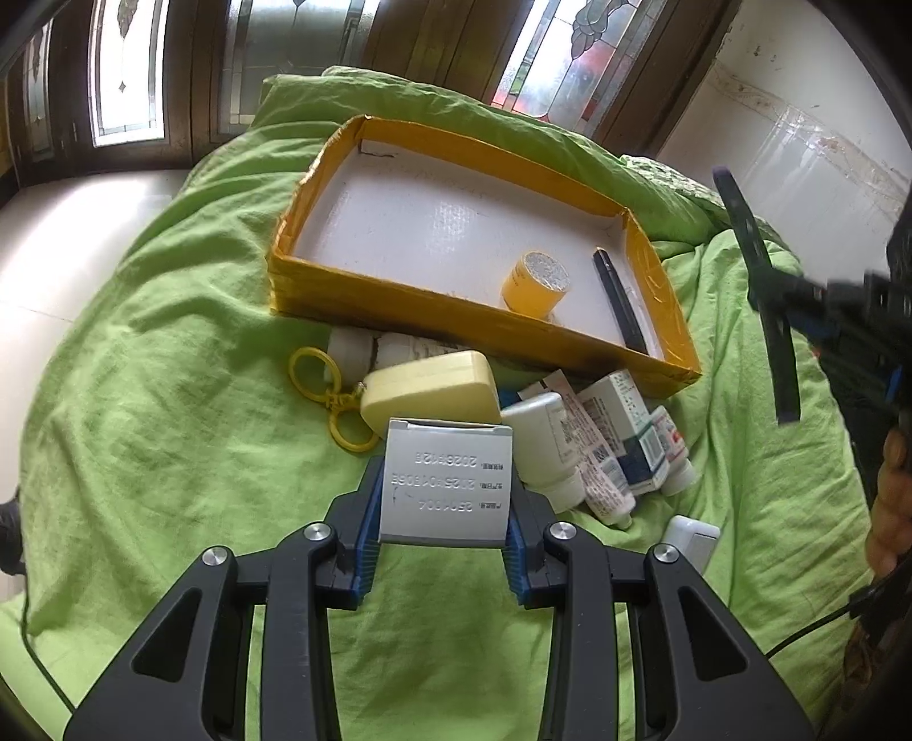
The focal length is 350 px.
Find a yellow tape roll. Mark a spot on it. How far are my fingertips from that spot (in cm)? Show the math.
Where the fingertips would meet: at (438, 466), depth ≈ 13.1 cm
Yellow tape roll: at (536, 284), depth ≈ 21.3 cm
Ahead = object depth - fingertip depth = 21.3 - 13.1 = 8.2 cm
Right of the fingertips ≈ 6.2 cm
Down from the fingertips ≈ -9.3 cm
Straight-line distance = sqrt(ahead^2 + right^2 + down^2) = sqrt(8.2^2 + 6.2^2 + (-9.3)^2) = 13.9 cm
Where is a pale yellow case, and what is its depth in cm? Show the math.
Location: (431, 391)
Opposite edges: (359, 403), (495, 385)
Size in pixels = sqrt((495 - 359)^2 + (403 - 385)^2) = 137 px
Actual size ≈ 6.0 cm
Distance from the camera = focal length * actual size / size in pixels = 350 * 6.0 / 137 = 15.3 cm
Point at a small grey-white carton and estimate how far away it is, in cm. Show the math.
Location: (448, 479)
Opposite edges: (383, 479), (511, 488)
Size in pixels = sqrt((511 - 383)^2 + (488 - 479)^2) = 128 px
Actual size ≈ 3.2 cm
Distance from the camera = focal length * actual size / size in pixels = 350 * 3.2 / 128 = 8.8 cm
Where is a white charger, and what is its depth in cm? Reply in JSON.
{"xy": [690, 539], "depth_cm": 16.5}
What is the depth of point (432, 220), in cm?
26.4
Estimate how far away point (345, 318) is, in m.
0.185
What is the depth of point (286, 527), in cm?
12.8
